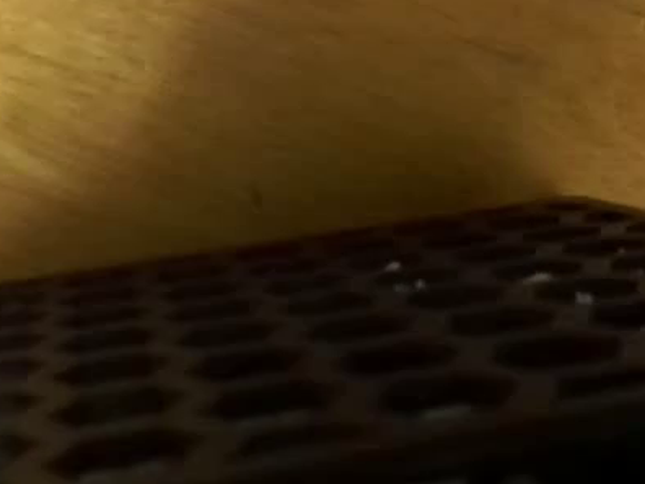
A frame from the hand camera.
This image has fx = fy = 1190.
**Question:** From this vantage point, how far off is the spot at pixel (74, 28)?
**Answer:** 8.7 in

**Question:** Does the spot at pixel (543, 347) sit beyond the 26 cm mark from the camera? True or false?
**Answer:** false

